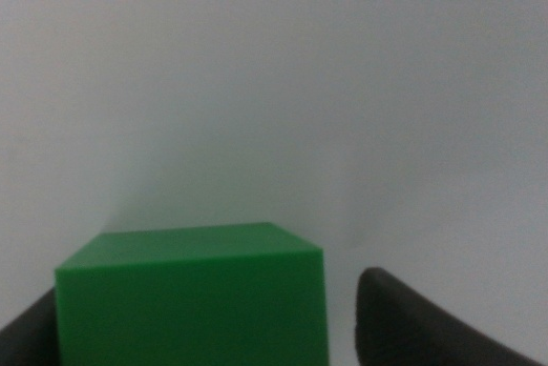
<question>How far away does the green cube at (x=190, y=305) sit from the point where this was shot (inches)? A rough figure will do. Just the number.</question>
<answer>4</answer>
